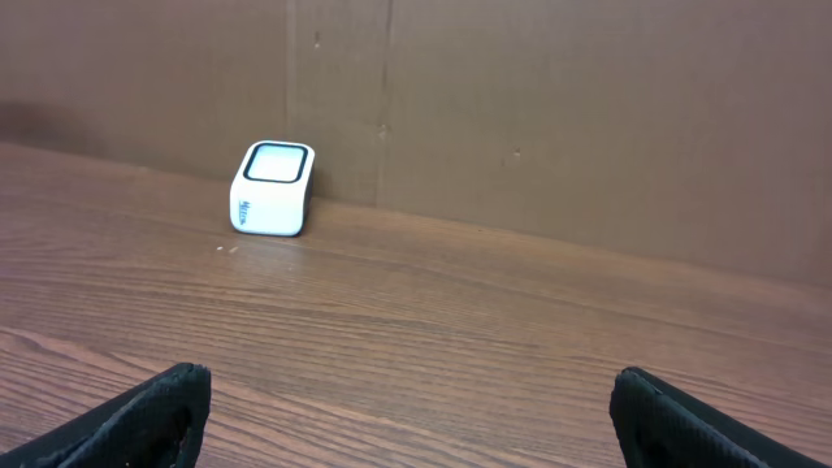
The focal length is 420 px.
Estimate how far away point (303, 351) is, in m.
0.357
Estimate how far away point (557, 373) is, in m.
0.368
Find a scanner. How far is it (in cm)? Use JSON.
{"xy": [274, 189], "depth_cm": 51.8}
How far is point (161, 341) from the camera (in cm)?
34.9
